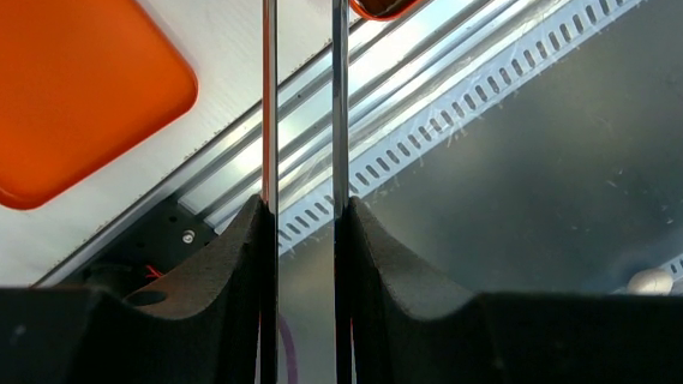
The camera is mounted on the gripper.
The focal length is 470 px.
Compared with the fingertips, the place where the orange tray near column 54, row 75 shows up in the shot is higher.
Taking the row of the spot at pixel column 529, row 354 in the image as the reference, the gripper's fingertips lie above it.
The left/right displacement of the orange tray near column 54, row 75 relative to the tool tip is 174 mm left.
